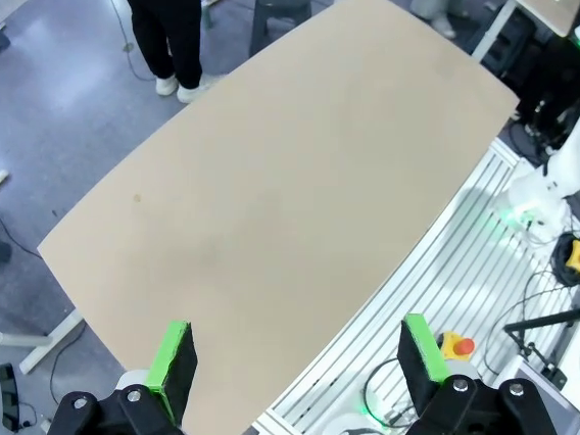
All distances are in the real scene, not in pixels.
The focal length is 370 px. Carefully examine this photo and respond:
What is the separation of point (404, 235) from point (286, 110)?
39.2 centimetres

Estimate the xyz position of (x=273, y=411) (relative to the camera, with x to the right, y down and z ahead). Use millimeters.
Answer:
(-39, 437, 761)

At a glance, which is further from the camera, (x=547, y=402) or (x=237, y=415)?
(x=547, y=402)

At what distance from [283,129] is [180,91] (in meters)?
1.264

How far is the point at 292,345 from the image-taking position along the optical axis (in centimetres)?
67.8

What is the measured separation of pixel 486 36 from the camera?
1643mm

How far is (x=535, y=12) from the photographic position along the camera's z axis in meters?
1.281

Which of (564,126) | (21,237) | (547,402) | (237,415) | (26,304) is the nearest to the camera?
(237,415)

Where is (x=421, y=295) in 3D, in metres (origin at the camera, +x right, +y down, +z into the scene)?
(0.323, 0.191, 0.860)

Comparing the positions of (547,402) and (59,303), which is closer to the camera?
(547,402)

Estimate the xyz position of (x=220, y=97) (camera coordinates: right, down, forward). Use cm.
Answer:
(-16.9, -28.9, 85.3)

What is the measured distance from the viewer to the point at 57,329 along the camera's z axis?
144.7cm

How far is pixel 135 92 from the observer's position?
1915 mm

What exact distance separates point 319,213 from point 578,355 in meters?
0.852

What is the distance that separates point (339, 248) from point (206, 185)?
0.309m

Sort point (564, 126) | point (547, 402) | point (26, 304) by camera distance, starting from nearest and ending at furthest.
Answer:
point (547, 402) < point (26, 304) < point (564, 126)

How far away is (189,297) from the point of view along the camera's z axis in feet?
2.292

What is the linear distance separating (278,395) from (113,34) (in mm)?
2399

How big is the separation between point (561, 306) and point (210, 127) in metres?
1.084

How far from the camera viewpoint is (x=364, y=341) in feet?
2.697

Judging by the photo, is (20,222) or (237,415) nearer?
(237,415)

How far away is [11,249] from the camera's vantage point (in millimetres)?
1595

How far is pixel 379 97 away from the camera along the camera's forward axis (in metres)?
0.873
